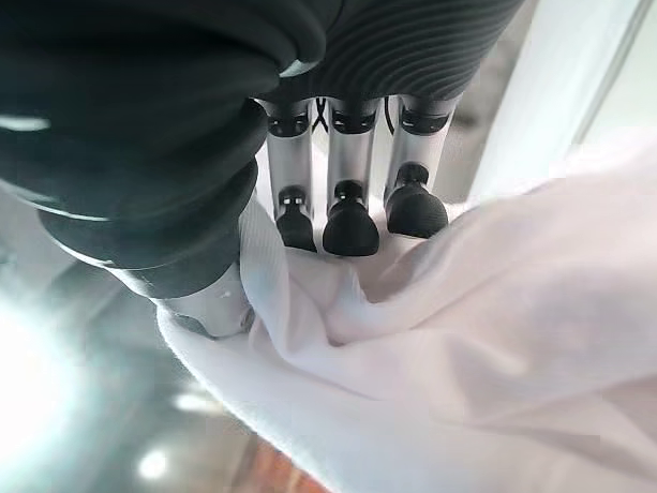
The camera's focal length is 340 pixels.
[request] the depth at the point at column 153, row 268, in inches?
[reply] 3.0 in
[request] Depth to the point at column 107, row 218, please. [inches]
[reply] 2.3 in
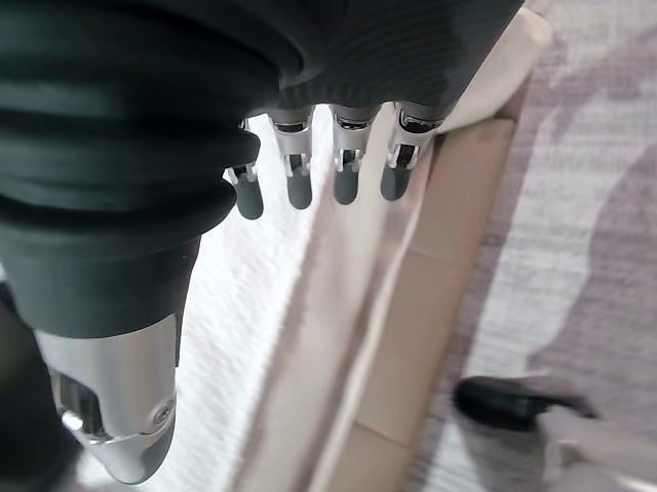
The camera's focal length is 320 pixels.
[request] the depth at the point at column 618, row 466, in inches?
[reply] 11.2 in
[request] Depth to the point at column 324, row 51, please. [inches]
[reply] 2.5 in
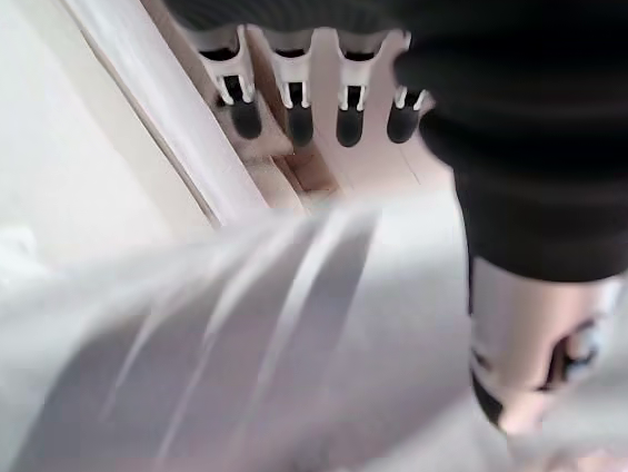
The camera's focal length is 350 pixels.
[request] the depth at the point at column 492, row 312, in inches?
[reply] 3.2 in
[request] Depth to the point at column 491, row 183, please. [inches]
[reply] 2.5 in
